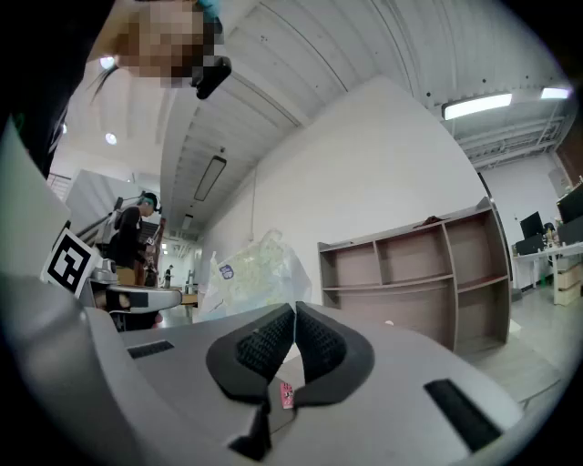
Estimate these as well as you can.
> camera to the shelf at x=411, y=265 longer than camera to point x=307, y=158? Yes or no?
no
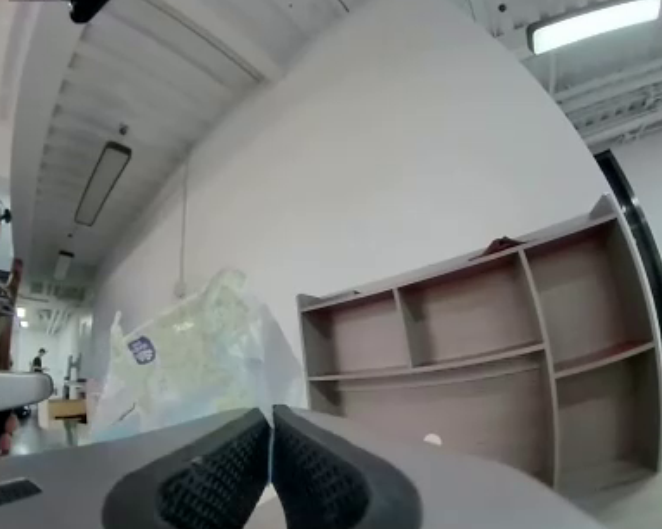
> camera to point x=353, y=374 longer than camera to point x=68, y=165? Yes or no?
no
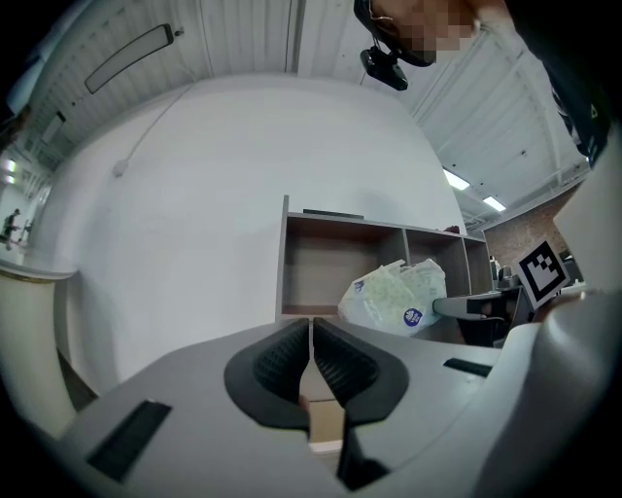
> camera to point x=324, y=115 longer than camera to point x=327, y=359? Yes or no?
yes
